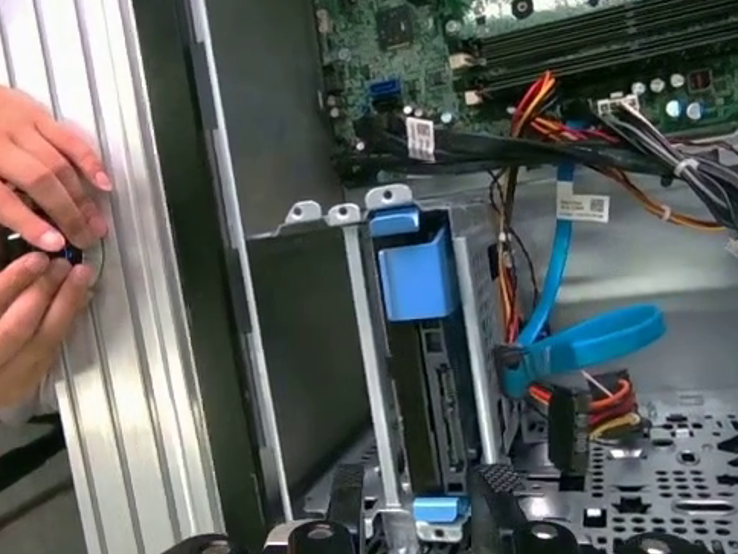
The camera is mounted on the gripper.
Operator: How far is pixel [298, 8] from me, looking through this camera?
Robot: roughly 33.8 cm
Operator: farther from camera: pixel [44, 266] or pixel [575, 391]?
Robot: pixel [44, 266]
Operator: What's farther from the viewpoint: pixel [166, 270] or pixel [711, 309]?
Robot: pixel [166, 270]
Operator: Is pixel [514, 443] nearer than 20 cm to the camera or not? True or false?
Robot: false
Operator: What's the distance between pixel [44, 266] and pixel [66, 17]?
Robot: roughly 18.9 cm
